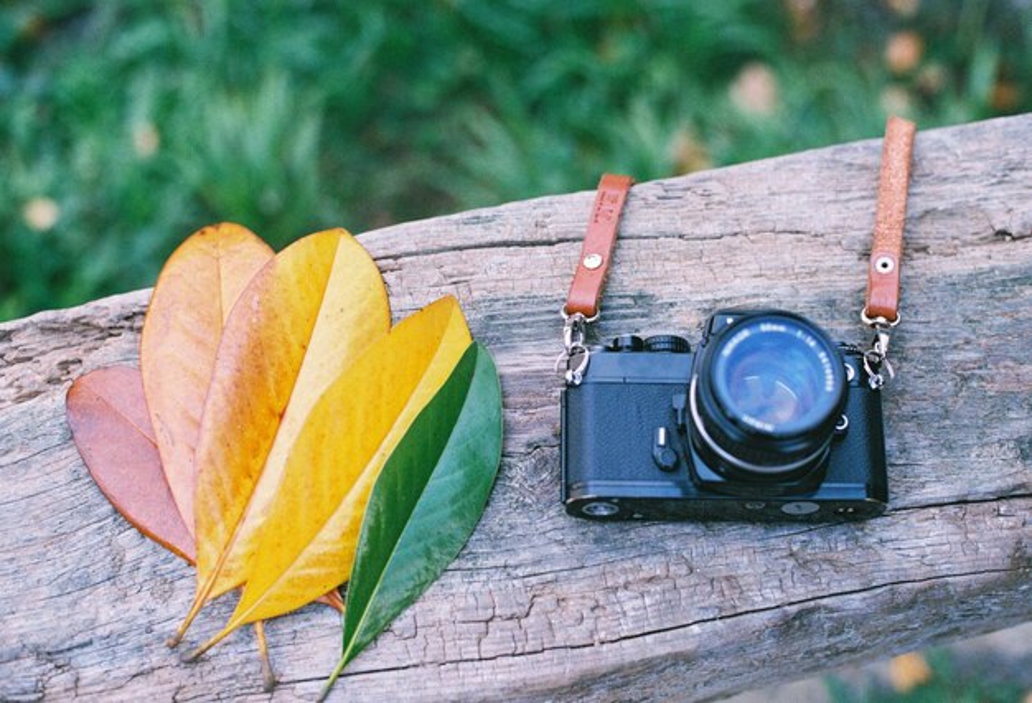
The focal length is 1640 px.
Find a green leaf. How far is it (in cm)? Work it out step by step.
Position in the image: (426, 500)
Edge pixels: (327, 692), (492, 362)
Size in the image = √((492 - 327)² + (692 - 362)²) = 369 px
Actual size ≈ 16.2 cm
Distance from the camera = focal length × actual size / size in the image = 1640 × 16.2 / 369 = 72.0 cm
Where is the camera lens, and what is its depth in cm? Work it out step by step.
Position in the image: (767, 396)
Edge pixels: (739, 476), (795, 316)
Size in the image = √((795 - 739)² + (476 - 316)²) = 170 px
Actual size ≈ 7.0 cm
Distance from the camera = focal length × actual size / size in the image = 1640 × 7.0 / 170 = 67.5 cm
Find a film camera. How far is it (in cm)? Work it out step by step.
Position in the image: (724, 426)
Edge pixels: (562, 433), (879, 419)
Size in the image = √((879 - 562)² + (433 - 419)²) = 317 px
Actual size ≈ 13.7 cm
Distance from the camera = focal length × actual size / size in the image = 1640 × 13.7 / 317 = 70.9 cm
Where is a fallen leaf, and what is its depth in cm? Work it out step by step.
Position in the image: (276, 391)
Edge pixels: (173, 639), (342, 230)
Size in the image = √((342 - 173)² + (639 - 230)²) = 443 px
Actual size ≈ 20.0 cm
Distance from the camera = focal length × actual size / size in the image = 1640 × 20.0 / 443 = 74.0 cm
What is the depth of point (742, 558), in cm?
74.0
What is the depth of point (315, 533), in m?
0.72
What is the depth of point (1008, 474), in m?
0.75
